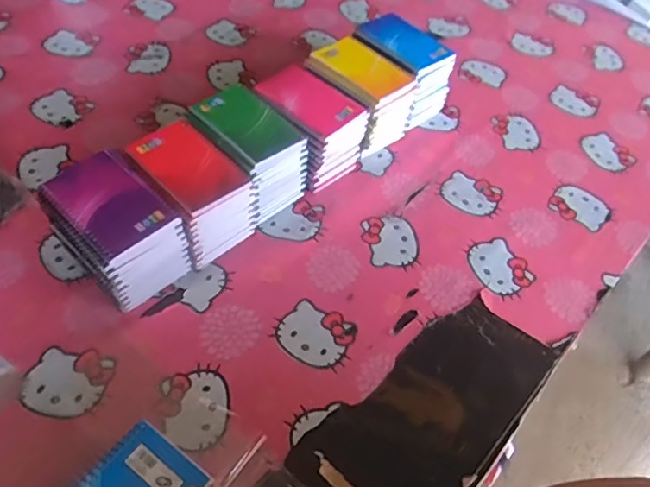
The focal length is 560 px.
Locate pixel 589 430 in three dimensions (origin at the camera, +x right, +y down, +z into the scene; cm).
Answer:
(74.6, 52.8, 158.9)

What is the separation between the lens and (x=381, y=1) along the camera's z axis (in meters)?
1.115

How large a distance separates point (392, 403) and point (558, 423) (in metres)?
1.197

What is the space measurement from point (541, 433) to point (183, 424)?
126.2 cm

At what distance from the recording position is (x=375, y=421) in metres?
0.569

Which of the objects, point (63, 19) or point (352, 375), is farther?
point (63, 19)

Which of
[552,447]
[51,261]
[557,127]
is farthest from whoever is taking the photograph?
[552,447]

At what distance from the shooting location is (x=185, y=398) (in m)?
0.560

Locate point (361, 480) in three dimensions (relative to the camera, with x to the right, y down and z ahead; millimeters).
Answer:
(34, 226, 533)

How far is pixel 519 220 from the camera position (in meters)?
0.771

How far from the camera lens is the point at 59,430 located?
1.743ft

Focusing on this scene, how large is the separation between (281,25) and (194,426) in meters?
0.760

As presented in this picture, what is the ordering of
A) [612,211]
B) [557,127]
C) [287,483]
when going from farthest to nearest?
[557,127] > [612,211] > [287,483]

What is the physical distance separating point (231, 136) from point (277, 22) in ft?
1.557

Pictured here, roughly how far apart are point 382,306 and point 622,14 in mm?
969

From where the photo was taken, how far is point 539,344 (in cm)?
65.0

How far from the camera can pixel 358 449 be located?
0.550 metres

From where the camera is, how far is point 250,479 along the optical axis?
522 mm

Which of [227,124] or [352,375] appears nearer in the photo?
[352,375]

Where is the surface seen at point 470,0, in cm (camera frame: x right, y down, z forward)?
(29.2, -49.0, 112.3)

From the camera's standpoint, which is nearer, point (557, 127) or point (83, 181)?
point (83, 181)

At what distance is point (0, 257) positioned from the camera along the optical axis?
642 mm

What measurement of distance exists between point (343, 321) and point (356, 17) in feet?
2.236
